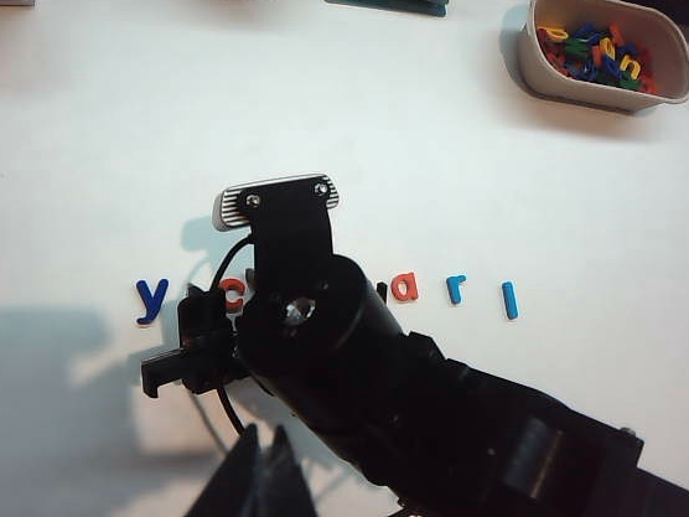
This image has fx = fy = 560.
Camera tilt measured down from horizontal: 67°
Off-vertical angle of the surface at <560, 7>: 21°
